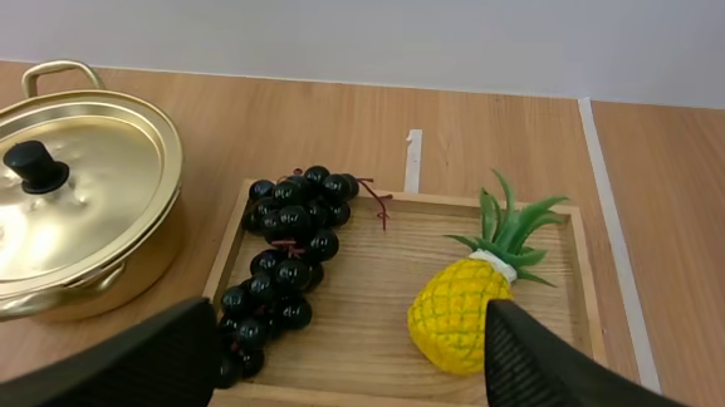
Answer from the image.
Find the depth of the black knob. No need to be exact.
=> 29cm.
Edge to edge, how wide is the black knob? No need to be exact.
=> 2cm.
i need the depth for the pot
No need to be exact.
=> 32cm.
Estimate the real-world distance between the pineapple at (447, 312) and the pot at (91, 171). No need to be exact.
=> 25cm.
